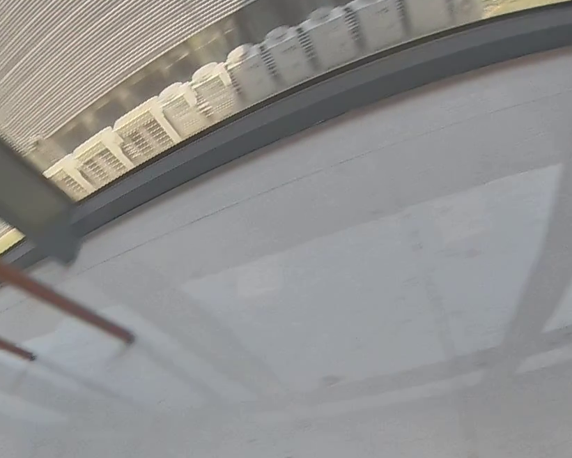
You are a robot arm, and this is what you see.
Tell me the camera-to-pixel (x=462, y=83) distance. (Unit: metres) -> 0.645
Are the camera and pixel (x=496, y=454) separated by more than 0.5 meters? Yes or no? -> No.
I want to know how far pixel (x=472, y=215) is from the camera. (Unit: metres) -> 0.500
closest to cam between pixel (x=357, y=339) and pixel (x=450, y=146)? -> pixel (x=357, y=339)
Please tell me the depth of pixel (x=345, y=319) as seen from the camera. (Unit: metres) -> 0.479
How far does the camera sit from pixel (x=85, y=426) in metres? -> 0.518
